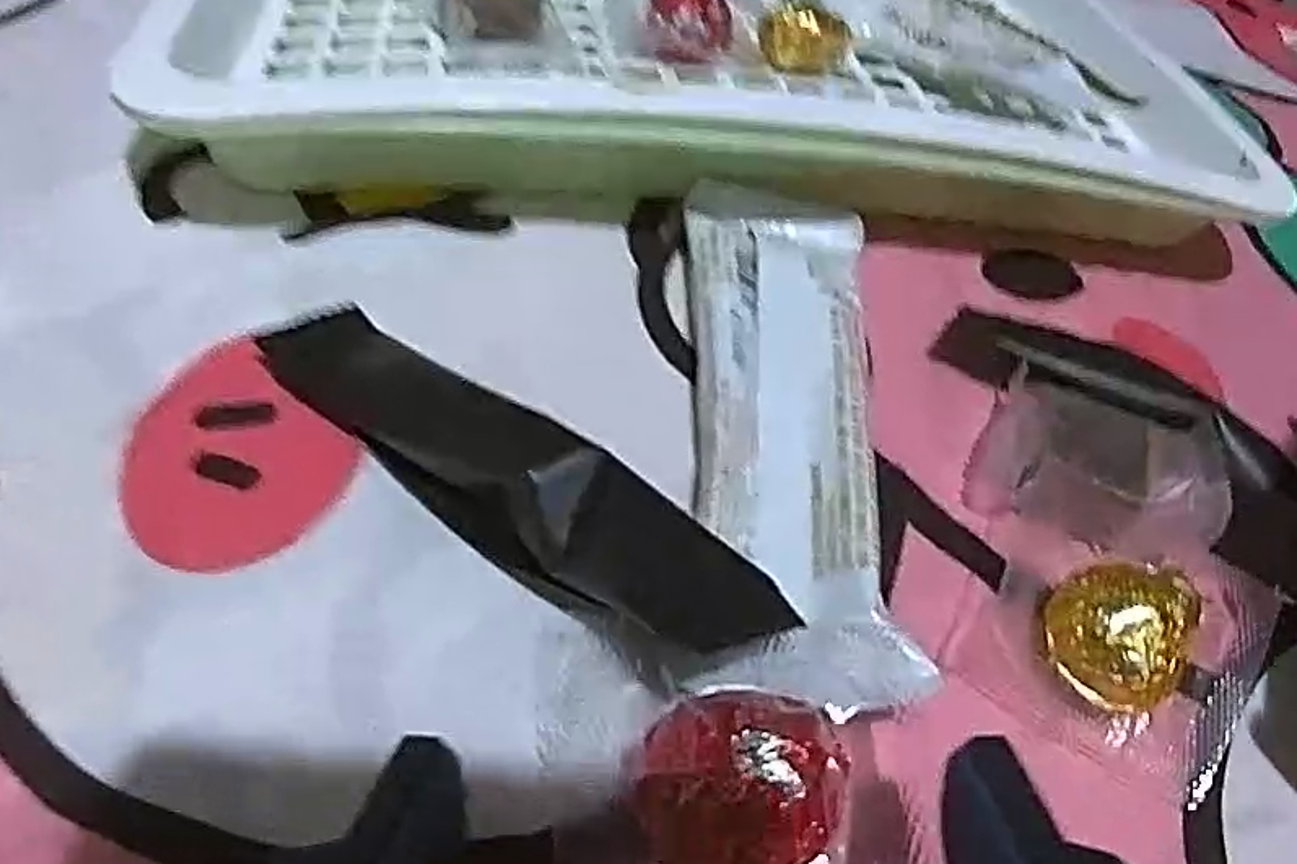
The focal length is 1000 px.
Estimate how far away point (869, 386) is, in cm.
20.2
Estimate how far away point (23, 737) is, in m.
0.119
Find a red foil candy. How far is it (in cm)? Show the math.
Location: (741, 786)
Edge pixels: (639, 775), (842, 807)
Span in the image = √((842 − 639)² + (807 − 775)²) = 206 px
True span ≈ 2.6 cm
Distance from the camera = focal length × true span ÷ span in the image = 1000 × 2.6 ÷ 206 = 12.6 cm
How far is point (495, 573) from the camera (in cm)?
15.5
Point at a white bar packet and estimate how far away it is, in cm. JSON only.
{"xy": [781, 420], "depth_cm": 17.8}
